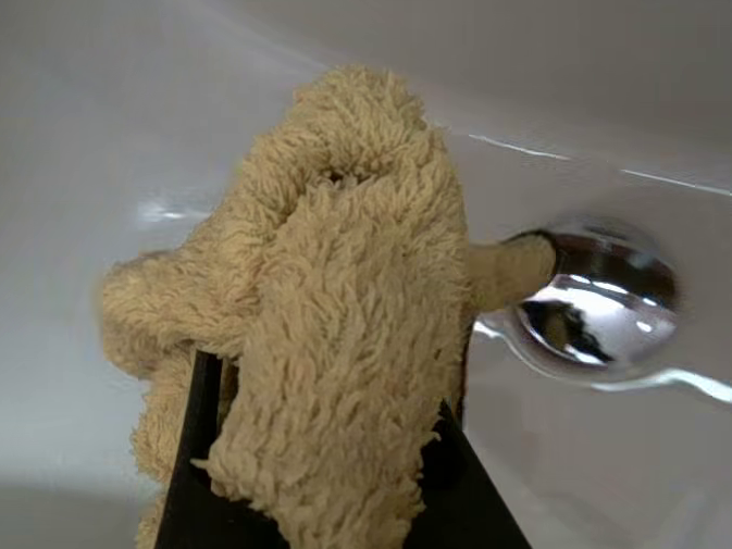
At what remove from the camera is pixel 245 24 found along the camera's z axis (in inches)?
14.21

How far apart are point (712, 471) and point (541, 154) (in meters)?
0.16

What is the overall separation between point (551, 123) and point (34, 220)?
259 mm

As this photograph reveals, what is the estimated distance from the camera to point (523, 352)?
1.109 ft

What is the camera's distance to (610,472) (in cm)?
32.1

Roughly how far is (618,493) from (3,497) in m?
0.28

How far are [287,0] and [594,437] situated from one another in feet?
0.80

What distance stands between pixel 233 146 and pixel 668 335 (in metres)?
0.22

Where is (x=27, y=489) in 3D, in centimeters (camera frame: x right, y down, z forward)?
(-16.3, 10.4, 31.1)

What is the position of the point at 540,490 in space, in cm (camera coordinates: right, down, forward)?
(7.5, 9.6, 32.3)

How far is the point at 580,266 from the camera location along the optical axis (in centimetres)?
33.4

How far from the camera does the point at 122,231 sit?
0.35 meters

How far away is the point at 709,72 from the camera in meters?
0.29

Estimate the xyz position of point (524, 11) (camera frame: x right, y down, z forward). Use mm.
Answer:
(61, -105, 300)

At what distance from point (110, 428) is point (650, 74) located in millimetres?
288

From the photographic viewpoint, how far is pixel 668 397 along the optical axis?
1.063ft

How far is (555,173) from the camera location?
34.9 centimetres

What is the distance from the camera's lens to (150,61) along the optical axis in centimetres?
36.3
